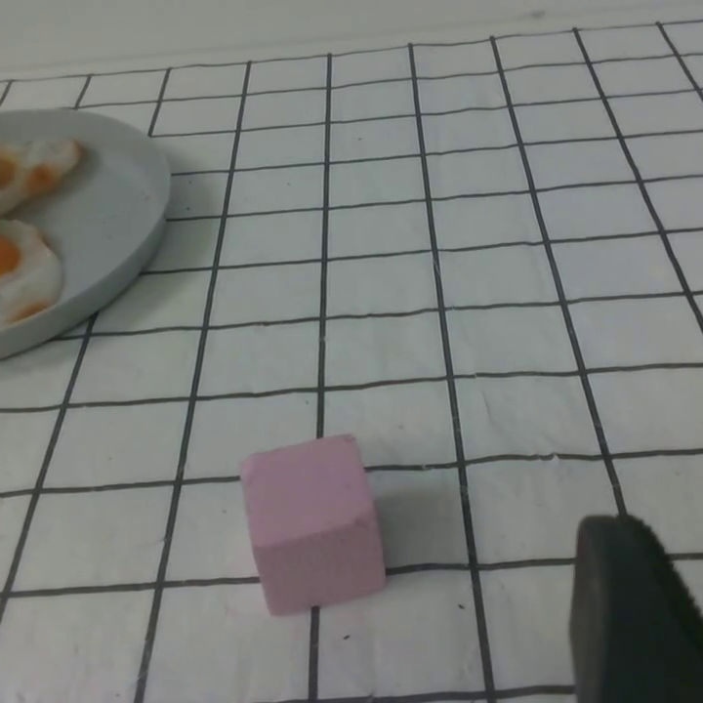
Question: The pink cube seen at [303, 481] less wide than 0.023 m?
A) No
B) Yes
Answer: A)

